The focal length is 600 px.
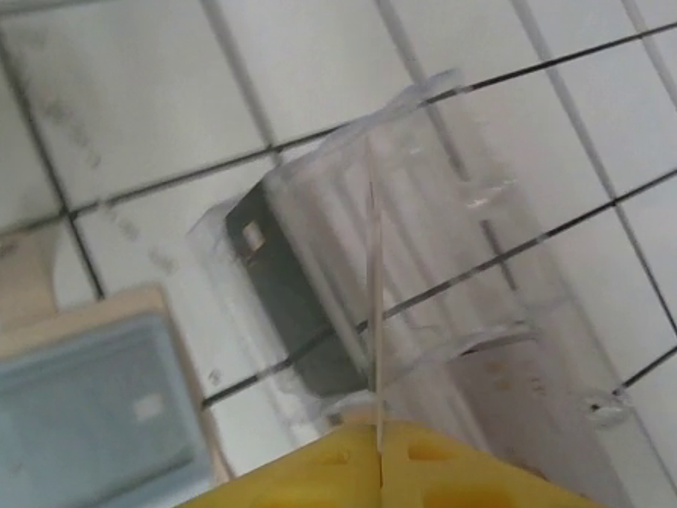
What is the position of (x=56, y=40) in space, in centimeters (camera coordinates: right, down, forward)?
(-13.1, -9.9, 28.0)

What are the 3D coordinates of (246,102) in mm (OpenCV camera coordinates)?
(-47, -77, 304)

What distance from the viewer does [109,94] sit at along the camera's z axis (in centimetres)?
28.2

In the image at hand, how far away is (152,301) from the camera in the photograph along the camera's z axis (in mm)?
270

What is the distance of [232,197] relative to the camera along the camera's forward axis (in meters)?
0.291

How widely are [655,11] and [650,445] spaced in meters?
0.309

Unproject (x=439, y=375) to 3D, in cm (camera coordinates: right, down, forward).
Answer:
(4.3, 5.2, 25.5)

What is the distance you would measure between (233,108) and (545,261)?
19.5 cm

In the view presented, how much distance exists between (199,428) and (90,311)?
0.067m

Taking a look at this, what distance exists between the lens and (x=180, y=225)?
281 millimetres

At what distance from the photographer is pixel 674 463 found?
1.134 ft

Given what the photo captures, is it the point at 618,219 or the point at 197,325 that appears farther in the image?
the point at 618,219

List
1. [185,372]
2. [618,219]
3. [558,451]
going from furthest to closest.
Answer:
[618,219]
[185,372]
[558,451]

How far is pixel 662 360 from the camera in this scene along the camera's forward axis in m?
0.359

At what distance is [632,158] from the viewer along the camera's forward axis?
1.271 ft

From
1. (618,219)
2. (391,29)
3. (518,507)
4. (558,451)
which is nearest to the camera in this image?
(518,507)

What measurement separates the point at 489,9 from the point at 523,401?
257mm

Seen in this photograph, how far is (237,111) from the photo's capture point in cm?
30.2

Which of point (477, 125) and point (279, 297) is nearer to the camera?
point (279, 297)

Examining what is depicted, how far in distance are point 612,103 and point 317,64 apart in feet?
0.684

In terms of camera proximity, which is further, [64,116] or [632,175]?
[632,175]

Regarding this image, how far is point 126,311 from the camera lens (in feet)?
0.862
